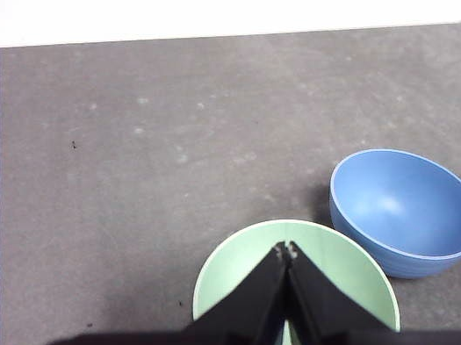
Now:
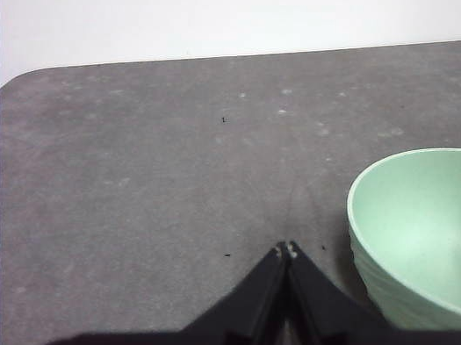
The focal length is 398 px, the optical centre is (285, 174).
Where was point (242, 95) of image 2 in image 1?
[94, 106]
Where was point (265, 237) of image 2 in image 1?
[125, 299]
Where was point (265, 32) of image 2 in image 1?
[115, 18]
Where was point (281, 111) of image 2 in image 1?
[138, 130]
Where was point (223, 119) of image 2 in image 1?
[73, 144]
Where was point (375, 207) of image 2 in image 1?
[220, 281]
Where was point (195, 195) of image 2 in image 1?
[50, 254]
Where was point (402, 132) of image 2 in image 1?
[255, 156]
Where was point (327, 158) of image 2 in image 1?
[186, 194]
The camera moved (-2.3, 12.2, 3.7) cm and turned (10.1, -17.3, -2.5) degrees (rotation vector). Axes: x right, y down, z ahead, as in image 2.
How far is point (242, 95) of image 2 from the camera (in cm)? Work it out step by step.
Match in image 1: (94, 106)
Lens distortion: small
Corrected for the turn = (94, 106) rotated by (-10.1, 17.3, 2.5) degrees = (230, 175)
Shift in y = 175 − 95 = 80 px
Pixels from centre = 175 − 174 = 1 px
Depth = (focal length × move down − pixels from centre × move ahead) ÷ shift = (398 × 12.2 − 1 × 3.7) ÷ 80 = (4855.6 − 3.7) ÷ 80 = 4851.9 ÷ 80 = 60.6 cm
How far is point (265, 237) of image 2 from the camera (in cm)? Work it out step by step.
Match in image 1: (125, 299)
Lens distortion: small
Corrected for the turn = (125, 299) rotated by (-10.1, 17.3, 2.5) degrees = (240, 364)
Shift in y = 364 − 237 = 127 px
Pixels from centre = 364 − 174 = 190 px
Depth = (focal length × move down − pixels from centre × move ahead) ÷ shift = (398 × 12.2 − 190 × 3.7) ÷ 127 = (4855.6 − 703) ÷ 127 = 4152.6 ÷ 127 = 32.7 cm
